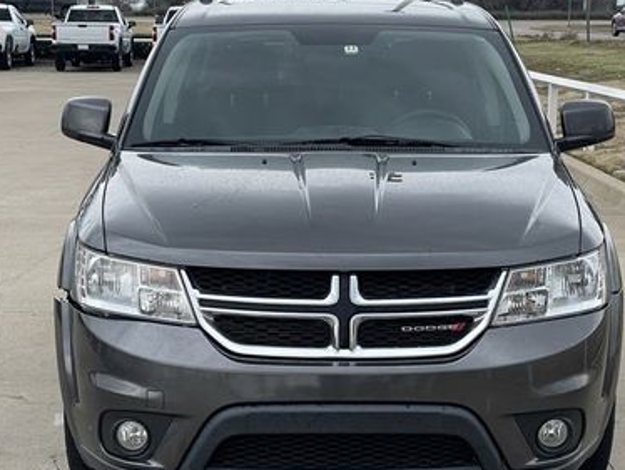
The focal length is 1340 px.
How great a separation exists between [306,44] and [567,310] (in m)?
2.03

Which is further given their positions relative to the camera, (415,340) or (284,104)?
(284,104)

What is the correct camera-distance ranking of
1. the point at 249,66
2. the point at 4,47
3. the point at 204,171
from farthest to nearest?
the point at 4,47 > the point at 249,66 > the point at 204,171

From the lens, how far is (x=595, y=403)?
420 centimetres

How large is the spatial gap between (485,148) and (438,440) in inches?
60.7

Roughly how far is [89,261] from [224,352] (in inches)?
23.7

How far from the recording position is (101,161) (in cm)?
1597

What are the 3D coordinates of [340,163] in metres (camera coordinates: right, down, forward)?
(0.10, -0.26, 4.83)

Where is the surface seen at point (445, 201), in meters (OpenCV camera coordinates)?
(0.43, -0.11, 4.34)

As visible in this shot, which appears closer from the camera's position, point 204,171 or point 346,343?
point 346,343

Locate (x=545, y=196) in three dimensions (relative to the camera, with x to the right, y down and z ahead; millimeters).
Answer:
(780, -128, 4502)

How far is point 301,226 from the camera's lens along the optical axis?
410 cm

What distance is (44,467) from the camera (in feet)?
16.7

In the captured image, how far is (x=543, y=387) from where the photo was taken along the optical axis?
401 centimetres

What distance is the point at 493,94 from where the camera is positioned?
5543 mm

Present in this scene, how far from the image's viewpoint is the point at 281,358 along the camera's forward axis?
392 cm

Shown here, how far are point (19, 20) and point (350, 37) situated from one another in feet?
120

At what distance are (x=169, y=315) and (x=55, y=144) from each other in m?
14.1

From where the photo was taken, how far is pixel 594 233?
4386 mm

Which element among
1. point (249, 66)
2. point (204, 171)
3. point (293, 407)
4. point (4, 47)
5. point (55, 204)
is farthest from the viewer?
point (4, 47)

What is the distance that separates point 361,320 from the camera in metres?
3.93

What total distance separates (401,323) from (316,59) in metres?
1.94

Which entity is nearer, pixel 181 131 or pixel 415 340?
pixel 415 340
